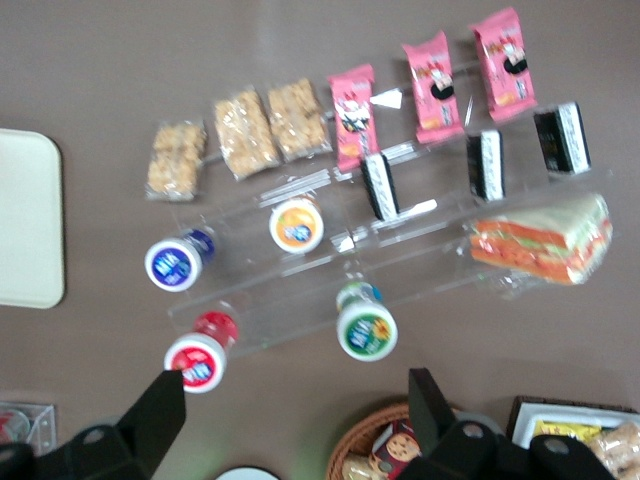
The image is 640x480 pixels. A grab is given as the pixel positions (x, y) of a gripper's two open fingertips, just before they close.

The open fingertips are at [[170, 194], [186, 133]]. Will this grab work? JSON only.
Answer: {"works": false, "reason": "finger_hits_object"}

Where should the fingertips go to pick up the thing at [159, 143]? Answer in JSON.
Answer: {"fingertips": [[146, 162], [209, 165]]}

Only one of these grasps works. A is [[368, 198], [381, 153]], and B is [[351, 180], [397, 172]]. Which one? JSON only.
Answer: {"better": "B", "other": "finger_hits_object"}

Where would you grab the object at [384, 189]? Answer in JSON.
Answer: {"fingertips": [[356, 192], [398, 180]]}

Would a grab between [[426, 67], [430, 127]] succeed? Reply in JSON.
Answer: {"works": false, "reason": "too_narrow"}

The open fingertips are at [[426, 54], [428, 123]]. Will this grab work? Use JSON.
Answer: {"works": false, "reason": "too_narrow"}

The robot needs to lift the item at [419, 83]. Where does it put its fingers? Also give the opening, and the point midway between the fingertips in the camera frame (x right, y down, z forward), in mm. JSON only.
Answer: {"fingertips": [[397, 102], [460, 91]], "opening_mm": 83, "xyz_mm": [137, -189, 504]}

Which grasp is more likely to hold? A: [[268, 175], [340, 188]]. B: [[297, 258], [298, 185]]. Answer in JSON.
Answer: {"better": "B", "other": "misses"}

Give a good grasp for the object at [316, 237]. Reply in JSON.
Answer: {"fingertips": [[267, 207], [329, 237]]}

